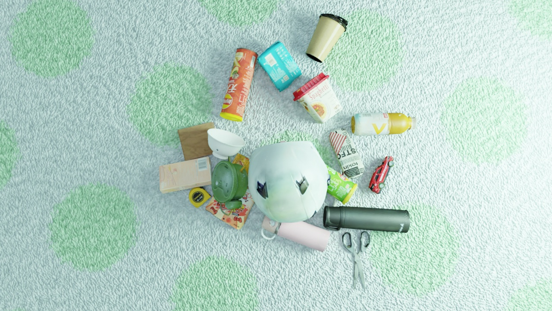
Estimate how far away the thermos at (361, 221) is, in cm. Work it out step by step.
Edges: (323, 217), (409, 220)
Actual size parallel to the image plane ≈ 25.7 cm
Size in the image = √((409 − 323)² + (220 − 217)²) = 86 px
Focal length ≈ 400 px
Depth = focal length × actual size ÷ size in the image = 400 × 25.7 ÷ 86 = 119.5 cm
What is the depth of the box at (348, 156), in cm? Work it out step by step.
Edges: (337, 129), (357, 177)
Actual size parallel to the image plane ≈ 15.4 cm
Size in the image = √((357 − 337)² + (177 − 129)²) = 52 px
Depth = focal length × actual size ÷ size in the image = 400 × 15.4 ÷ 52 = 118.5 cm
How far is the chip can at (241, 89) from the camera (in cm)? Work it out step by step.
Edges: (248, 49), (230, 120)
Actual size parallel to the image plane ≈ 22.4 cm
Size in the image = √((248 − 230)² + (120 − 49)²) = 73 px
Depth = focal length × actual size ÷ size in the image = 400 × 22.4 ÷ 73 = 122.7 cm
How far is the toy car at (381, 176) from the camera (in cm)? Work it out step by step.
Edges: (389, 156), (373, 192)
Actual size parallel to the image plane ≈ 11.8 cm
Size in the image = √((389 − 373)² + (192 − 156)²) = 39 px
Depth = focal length × actual size ÷ size in the image = 400 × 11.8 ÷ 39 = 121.0 cm
